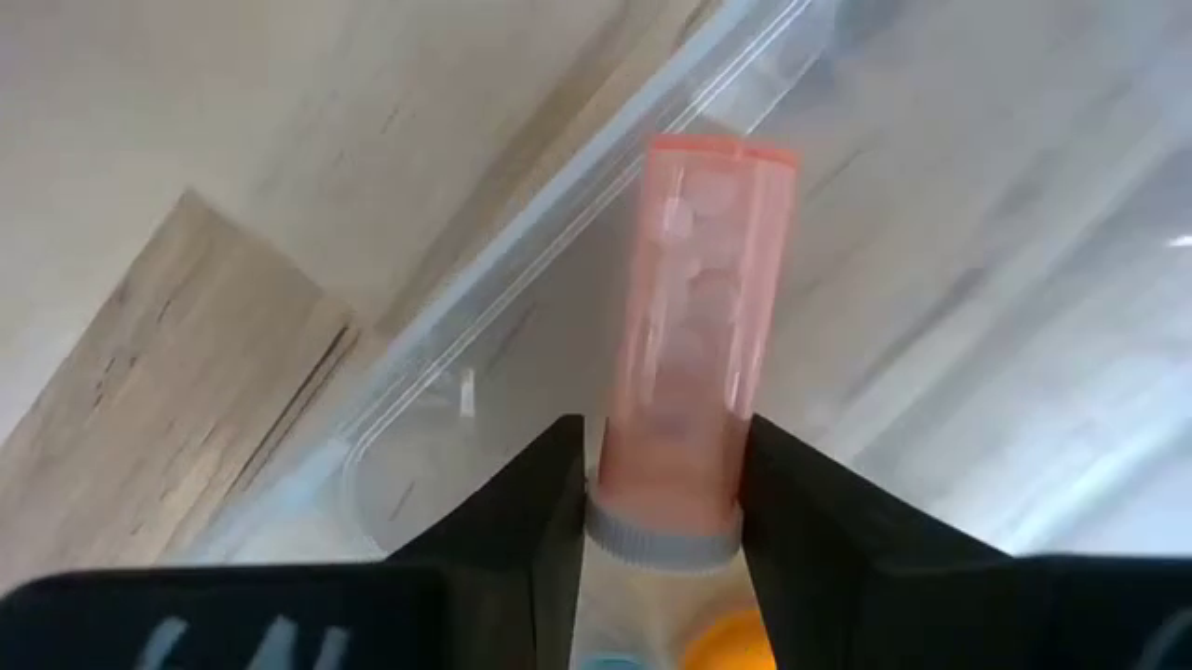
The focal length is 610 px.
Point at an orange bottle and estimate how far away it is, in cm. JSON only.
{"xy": [717, 192], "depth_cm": 8.4}
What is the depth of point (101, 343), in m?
0.111
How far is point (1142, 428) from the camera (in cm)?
13.0
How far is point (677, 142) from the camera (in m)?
0.086
